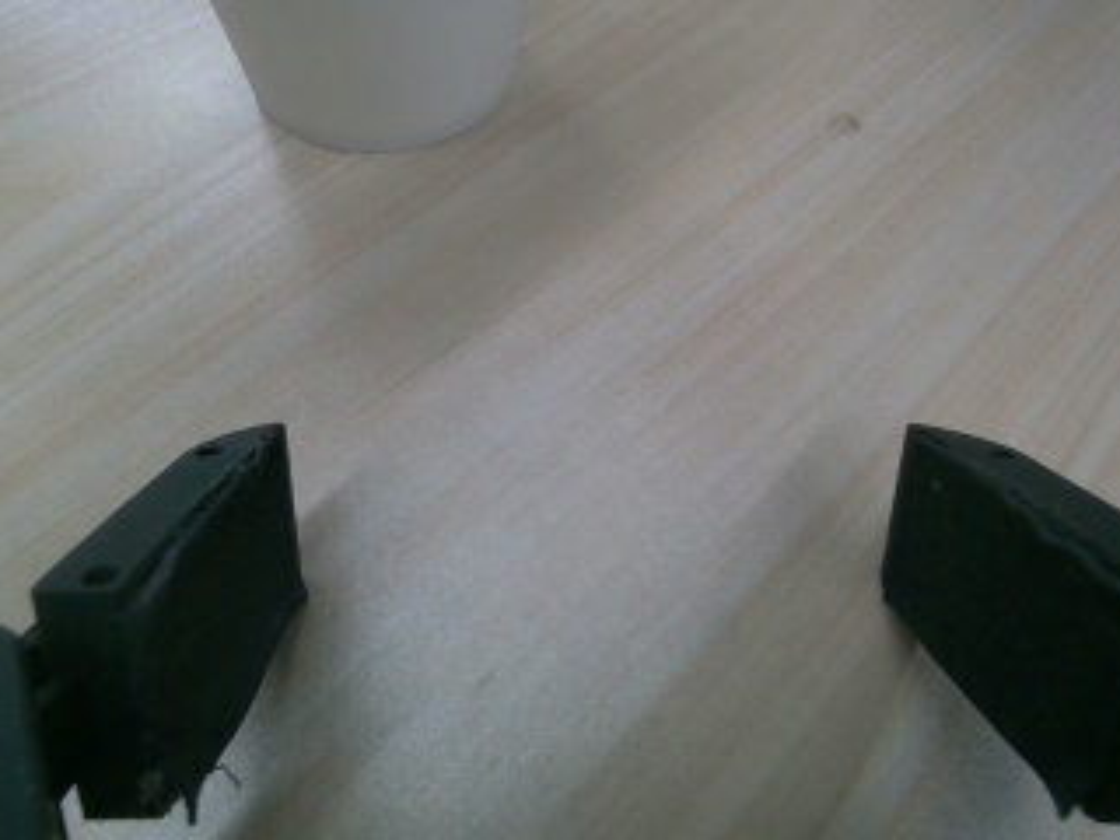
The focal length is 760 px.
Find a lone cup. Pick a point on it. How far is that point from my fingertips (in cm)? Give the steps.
Where the fingertips would meet: at (579, 470), depth ≈ 11.4 cm
Lone cup: at (376, 61), depth ≈ 12.5 cm
Forward = object depth - fingertip depth = 12.5 - 11.4 = 1.1 cm
Right of the fingertips ≈ -3.3 cm
Down from the fingertips ≈ -6.7 cm
Distance = sqrt(forward^2 + right^2 + down^2) = sqrt(1.1^2 + (-3.3)^2 + (-6.7)^2) = 7.5 cm
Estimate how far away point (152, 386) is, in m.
0.123
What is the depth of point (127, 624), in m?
0.059
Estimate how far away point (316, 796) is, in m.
0.093
